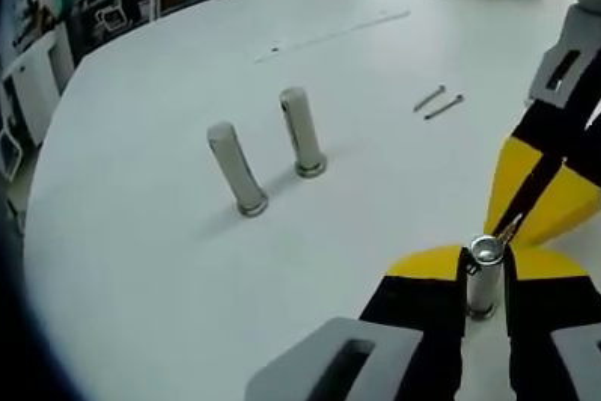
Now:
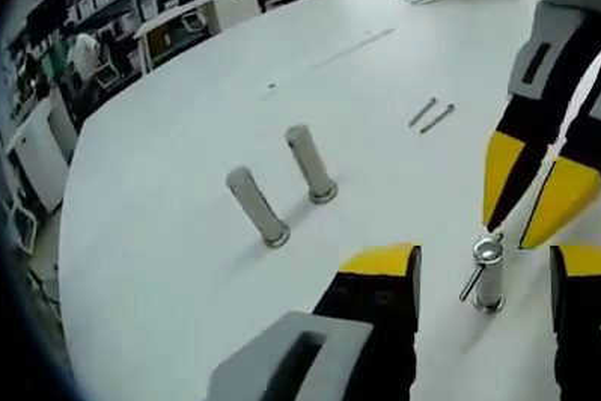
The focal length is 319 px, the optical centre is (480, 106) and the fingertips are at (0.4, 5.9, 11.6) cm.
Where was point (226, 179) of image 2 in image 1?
[208, 132]
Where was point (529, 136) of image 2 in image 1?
[547, 146]
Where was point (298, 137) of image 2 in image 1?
[294, 102]
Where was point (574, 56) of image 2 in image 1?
out of view
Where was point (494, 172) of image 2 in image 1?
[505, 177]
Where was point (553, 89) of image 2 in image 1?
[576, 100]
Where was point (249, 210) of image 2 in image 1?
[227, 171]
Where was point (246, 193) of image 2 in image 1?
[226, 152]
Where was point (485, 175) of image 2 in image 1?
[495, 178]
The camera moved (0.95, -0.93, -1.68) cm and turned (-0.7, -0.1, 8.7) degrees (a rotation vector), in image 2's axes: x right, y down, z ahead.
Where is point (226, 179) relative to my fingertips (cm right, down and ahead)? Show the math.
In image 1: (208, 132)
Lens distortion: too large to triangulate
Depth ≈ 15.6 cm
Right of the camera ≈ -16.7 cm
Down from the camera ≈ 4.8 cm
Offset = (right, down, depth) - fingertips = (-16.7, 4.8, 15.6) - (0.4, 5.9, 11.6) = (-17.1, -1.1, 4.0) cm
Between the fingers? no
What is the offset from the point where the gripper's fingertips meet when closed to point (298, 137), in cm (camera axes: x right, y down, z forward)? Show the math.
In image 1: (294, 102)
Lens distortion: too large to triangulate
Depth ≈ 19.9 cm
Right of the camera ≈ -12.9 cm
Down from the camera ≈ 2.3 cm
Offset = (right, down, depth) - fingertips = (-12.9, 2.3, 19.9) - (0.4, 5.9, 11.6) = (-13.3, -3.6, 8.3) cm
Between the fingers? no
